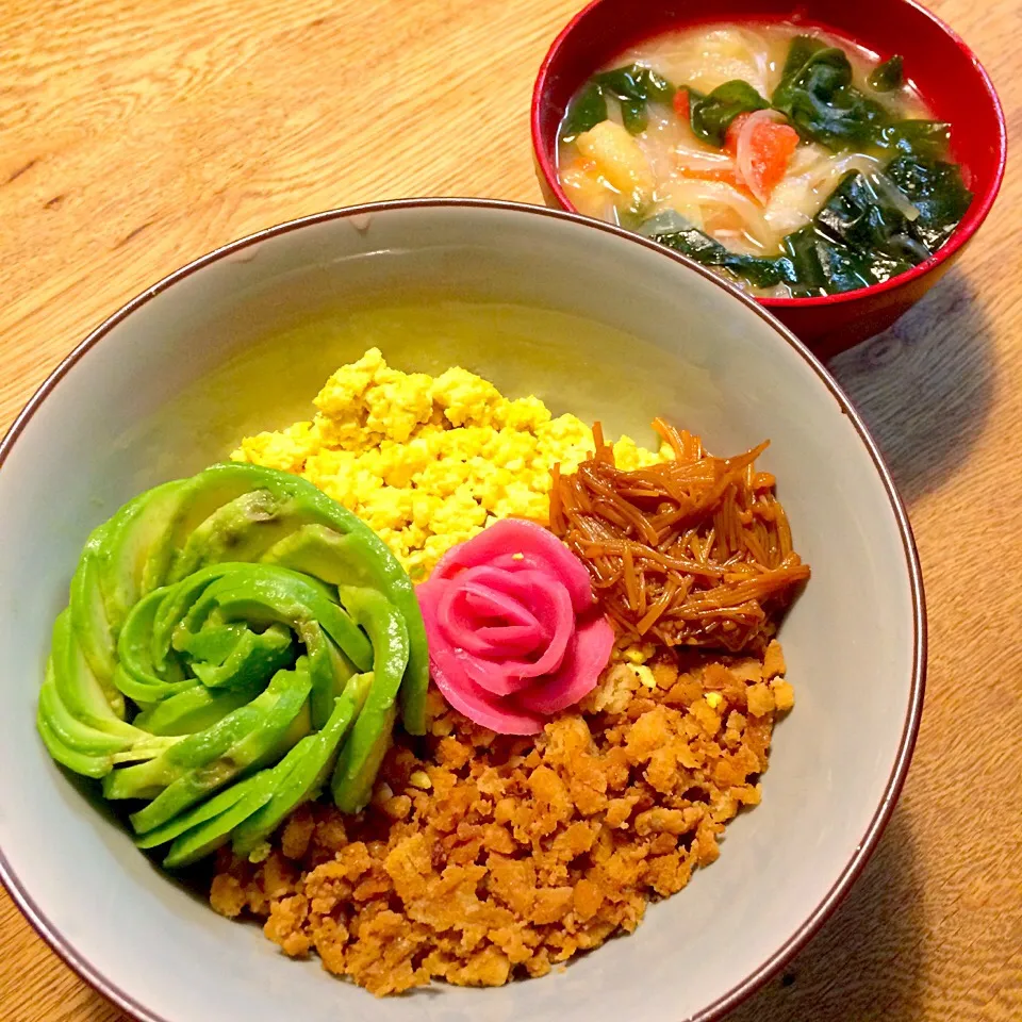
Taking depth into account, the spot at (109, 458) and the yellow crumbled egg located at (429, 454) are 0.065 metres apart.
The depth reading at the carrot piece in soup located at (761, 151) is 0.338 metres.
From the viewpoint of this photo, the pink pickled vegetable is 0.274 metres away.
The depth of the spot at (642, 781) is 0.268 metres.
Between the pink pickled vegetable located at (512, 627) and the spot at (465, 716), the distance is 0.019 metres.
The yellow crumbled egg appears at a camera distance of 0.302 metres.
